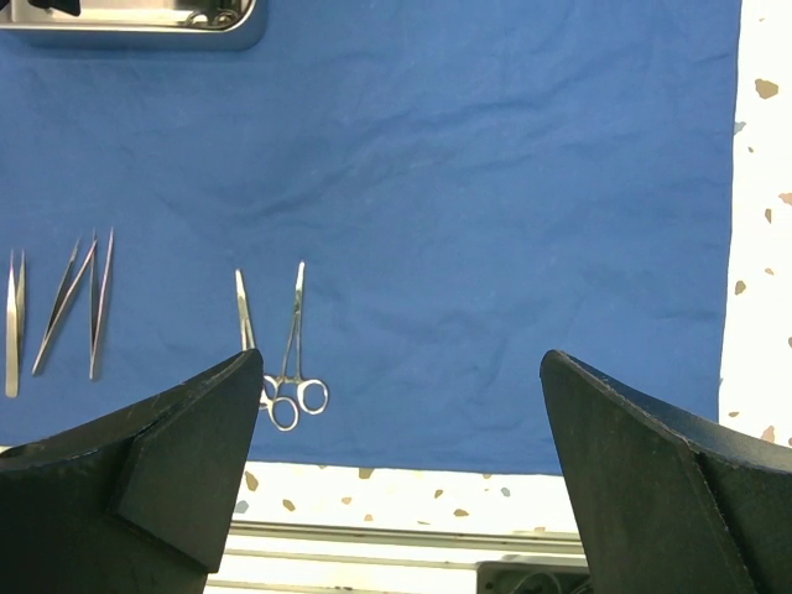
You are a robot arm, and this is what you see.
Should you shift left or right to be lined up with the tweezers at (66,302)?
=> Left.
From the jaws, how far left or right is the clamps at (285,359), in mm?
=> Left 101 mm.
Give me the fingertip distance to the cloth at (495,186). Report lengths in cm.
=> About 27.6 cm.
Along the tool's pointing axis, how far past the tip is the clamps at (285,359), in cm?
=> About 14.5 cm.
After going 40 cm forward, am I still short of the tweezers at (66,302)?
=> No.
